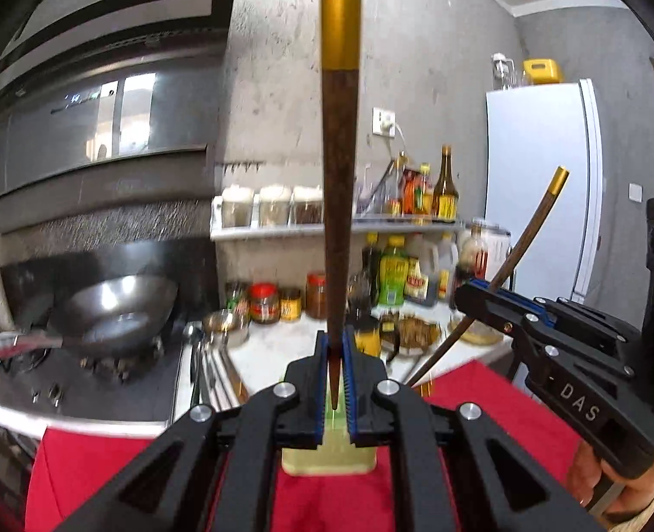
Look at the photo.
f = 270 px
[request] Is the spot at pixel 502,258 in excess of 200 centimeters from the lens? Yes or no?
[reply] No
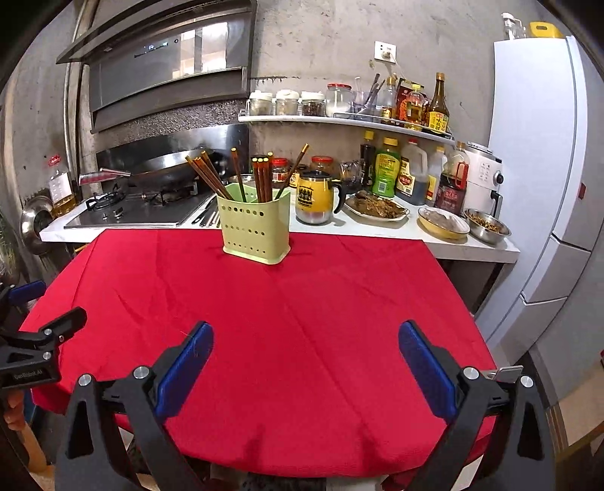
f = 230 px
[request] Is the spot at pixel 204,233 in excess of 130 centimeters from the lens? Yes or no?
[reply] No
